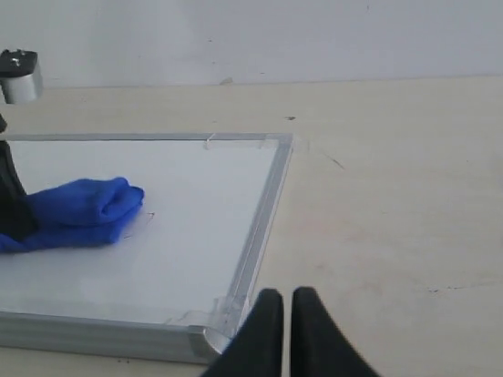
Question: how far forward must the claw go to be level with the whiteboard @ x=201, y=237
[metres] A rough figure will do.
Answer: 0.25 m

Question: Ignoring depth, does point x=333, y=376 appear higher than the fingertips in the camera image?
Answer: no

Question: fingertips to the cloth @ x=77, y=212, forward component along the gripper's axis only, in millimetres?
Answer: 245 mm

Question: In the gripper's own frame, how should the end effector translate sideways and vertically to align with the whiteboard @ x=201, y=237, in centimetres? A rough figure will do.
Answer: 7 cm to the left; 9 cm down

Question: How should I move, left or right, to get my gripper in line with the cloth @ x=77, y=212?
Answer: left

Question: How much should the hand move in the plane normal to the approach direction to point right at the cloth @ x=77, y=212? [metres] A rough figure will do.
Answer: 0.17 m to the left; 0.07 m down

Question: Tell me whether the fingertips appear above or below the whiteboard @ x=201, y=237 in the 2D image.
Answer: below

